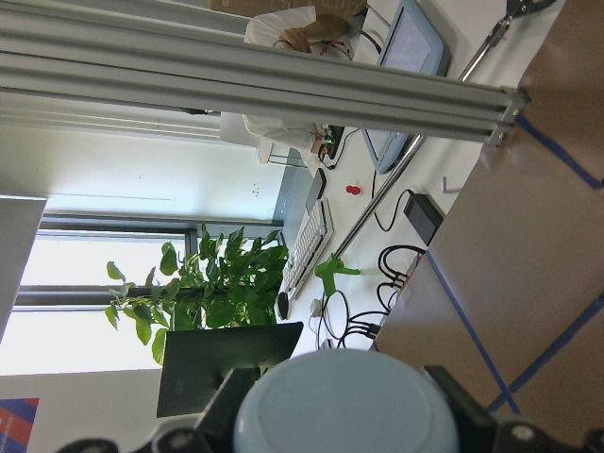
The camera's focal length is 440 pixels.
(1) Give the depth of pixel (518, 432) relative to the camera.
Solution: 10.6 centimetres
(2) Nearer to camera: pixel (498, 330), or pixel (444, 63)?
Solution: pixel (498, 330)
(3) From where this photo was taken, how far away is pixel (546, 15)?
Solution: 57.3 centimetres
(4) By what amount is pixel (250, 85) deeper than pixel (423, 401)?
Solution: 30.6 centimetres
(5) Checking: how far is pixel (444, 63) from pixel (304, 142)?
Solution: 88.1 centimetres
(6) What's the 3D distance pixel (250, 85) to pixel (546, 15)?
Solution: 42.5 centimetres
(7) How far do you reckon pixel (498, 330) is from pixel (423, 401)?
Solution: 48.1 centimetres
